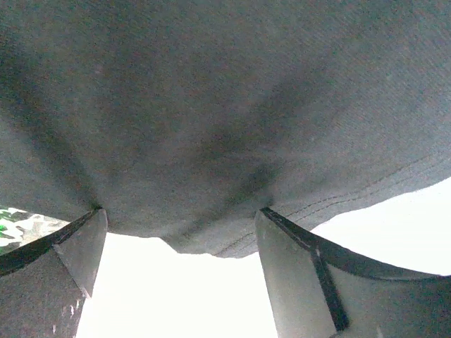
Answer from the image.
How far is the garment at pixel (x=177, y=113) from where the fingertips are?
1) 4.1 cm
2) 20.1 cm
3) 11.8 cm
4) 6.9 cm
4) 6.9 cm
